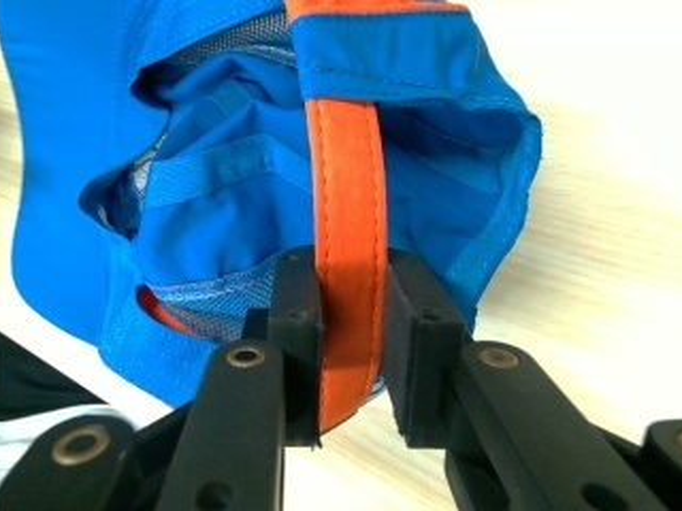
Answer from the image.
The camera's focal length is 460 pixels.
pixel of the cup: Cup not visible.
measured depth of the point at (429, 314): 7.7 centimetres.
can see the orange strap: Yes.
